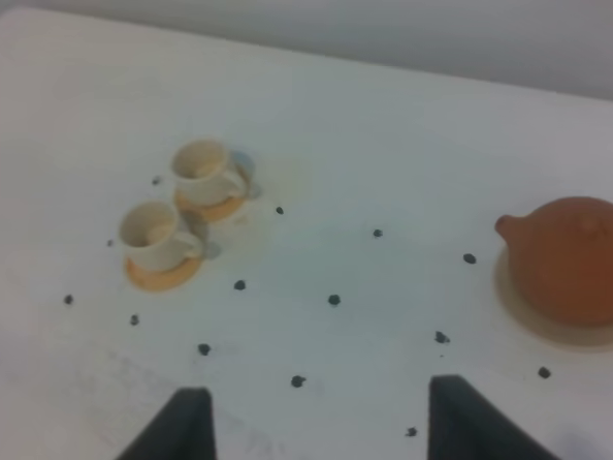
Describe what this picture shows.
A white surface dotted with small dark marks holds two cream cups on round tan coasters at the left and a reddish-brown rounded pot at the right, with dark gripper fingers at the bottom edge.
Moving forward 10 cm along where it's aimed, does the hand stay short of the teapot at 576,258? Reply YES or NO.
YES
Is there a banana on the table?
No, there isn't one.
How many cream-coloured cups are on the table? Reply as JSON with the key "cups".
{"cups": 2}
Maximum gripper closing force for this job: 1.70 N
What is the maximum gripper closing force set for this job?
1.70 N
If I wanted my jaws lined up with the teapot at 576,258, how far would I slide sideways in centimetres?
18 right
